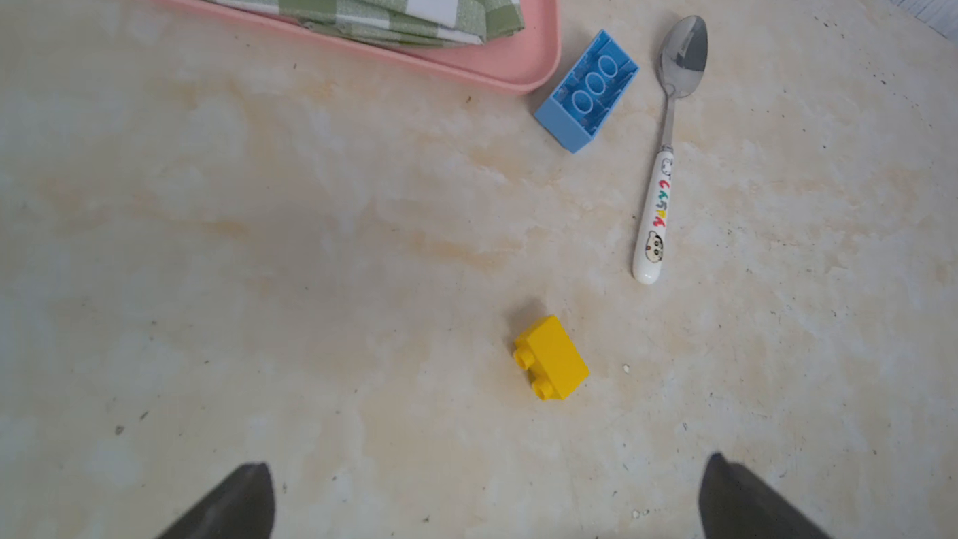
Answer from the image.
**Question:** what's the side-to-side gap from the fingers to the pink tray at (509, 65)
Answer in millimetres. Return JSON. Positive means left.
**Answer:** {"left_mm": -19}

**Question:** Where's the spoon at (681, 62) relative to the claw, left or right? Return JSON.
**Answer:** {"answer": "right"}

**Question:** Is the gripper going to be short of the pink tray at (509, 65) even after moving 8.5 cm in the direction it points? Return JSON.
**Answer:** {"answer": true}

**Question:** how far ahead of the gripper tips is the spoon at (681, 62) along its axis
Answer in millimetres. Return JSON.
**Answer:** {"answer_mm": 255}

